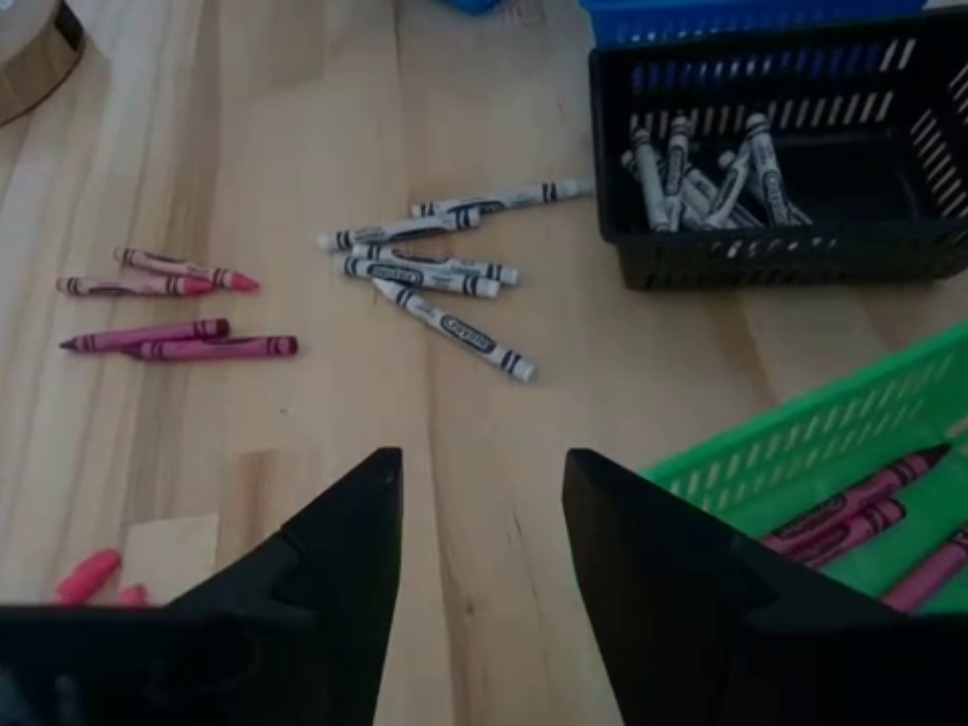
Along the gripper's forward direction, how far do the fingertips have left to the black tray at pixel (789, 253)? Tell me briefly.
Looks like 15.1 centimetres.

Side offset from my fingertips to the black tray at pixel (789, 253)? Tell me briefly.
12.6 centimetres to the right, more or less.

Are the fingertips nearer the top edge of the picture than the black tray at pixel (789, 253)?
No.

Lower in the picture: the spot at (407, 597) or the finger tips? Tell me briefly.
In the picture, the spot at (407, 597) appears lower than the finger tips.

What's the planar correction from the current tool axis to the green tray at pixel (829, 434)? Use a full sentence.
The gripper should go 12.3 centimetres to the right and 3.9 centimetres down.

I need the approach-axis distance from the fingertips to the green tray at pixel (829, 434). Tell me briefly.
Estimated 10.1 centimetres.

